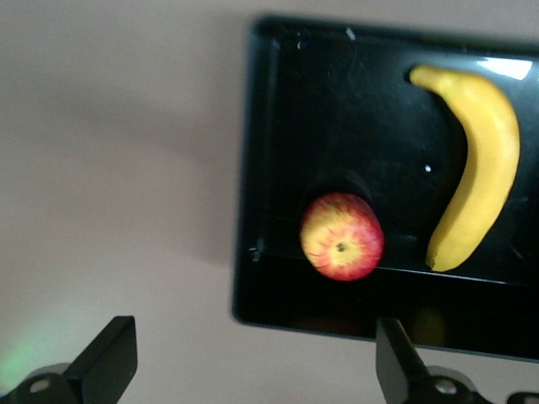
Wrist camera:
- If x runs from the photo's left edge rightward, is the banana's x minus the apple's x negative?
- no
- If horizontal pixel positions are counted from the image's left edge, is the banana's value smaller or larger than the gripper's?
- larger
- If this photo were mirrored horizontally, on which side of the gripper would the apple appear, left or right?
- left
